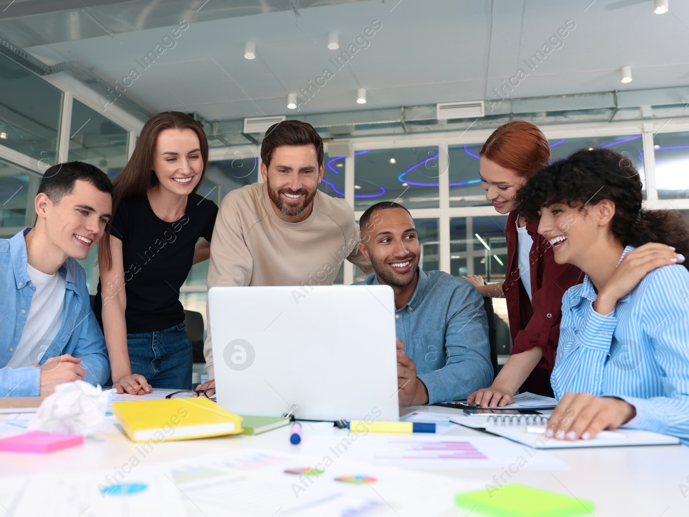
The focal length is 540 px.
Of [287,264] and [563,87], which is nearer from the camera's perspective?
[287,264]

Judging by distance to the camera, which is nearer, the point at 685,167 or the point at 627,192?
the point at 627,192

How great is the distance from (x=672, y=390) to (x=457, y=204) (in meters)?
5.84

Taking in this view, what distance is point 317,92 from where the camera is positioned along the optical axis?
602 centimetres

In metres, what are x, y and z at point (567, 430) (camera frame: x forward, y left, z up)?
(0.94, -0.39, -0.30)

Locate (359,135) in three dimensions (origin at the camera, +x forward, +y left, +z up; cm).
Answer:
(693, -19, 158)

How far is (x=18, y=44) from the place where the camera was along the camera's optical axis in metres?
4.68

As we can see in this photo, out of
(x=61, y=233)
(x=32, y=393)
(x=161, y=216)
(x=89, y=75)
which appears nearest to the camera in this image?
(x=32, y=393)

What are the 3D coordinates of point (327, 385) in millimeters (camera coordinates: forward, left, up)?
(1116, 36, -263)

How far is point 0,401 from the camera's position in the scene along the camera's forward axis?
1.30 meters

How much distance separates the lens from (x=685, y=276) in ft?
3.93

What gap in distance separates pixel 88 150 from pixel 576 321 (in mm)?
5813

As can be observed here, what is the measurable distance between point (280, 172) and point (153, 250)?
0.63 metres

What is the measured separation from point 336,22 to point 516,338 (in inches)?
145

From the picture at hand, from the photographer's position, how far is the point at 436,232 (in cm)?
683

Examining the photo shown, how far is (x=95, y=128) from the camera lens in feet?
20.0

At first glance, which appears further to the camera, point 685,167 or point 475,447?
point 685,167

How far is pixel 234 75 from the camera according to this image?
5.66m

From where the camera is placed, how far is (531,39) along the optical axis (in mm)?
4909

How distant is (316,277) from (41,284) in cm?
103

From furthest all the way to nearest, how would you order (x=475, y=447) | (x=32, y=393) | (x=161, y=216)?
(x=161, y=216) > (x=32, y=393) > (x=475, y=447)

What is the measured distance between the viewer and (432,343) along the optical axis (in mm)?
1885

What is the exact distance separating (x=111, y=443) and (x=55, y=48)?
5327 millimetres
